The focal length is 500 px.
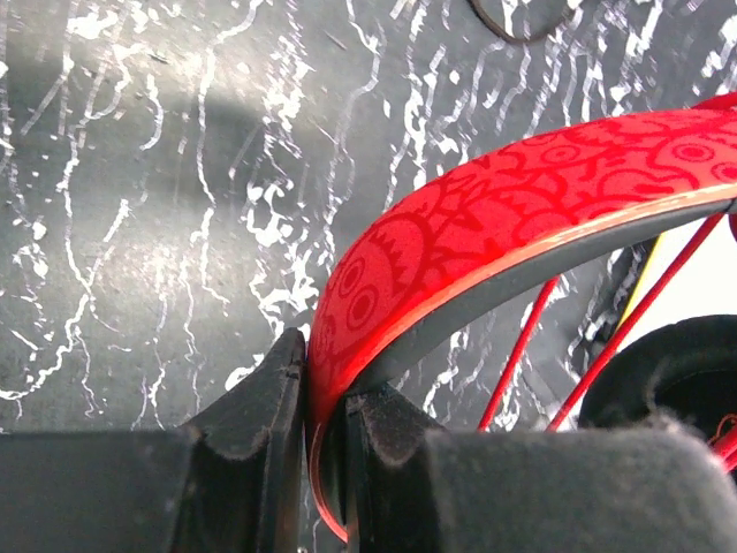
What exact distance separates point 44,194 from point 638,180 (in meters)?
0.278

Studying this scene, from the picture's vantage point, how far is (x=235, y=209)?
1.020ft

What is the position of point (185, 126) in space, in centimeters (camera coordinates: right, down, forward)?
(-10.6, -8.7, 28.0)

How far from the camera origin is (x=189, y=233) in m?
0.302

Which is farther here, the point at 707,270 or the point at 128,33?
the point at 707,270

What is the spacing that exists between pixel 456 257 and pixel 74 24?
25.3 centimetres

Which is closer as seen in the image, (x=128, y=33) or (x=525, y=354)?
(x=128, y=33)

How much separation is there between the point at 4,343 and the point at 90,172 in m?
0.111

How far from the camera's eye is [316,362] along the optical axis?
0.106 m

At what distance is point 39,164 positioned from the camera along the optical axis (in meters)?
0.249

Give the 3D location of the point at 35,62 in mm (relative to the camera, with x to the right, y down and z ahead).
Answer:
(-166, -107, 234)

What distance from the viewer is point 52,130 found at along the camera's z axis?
0.810 feet

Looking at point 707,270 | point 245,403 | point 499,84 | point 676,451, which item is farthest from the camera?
point 707,270

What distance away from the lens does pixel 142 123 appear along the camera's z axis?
0.879ft

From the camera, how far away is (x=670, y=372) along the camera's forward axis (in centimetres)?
18.1

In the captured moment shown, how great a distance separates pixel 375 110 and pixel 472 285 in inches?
10.90

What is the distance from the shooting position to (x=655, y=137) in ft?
0.303
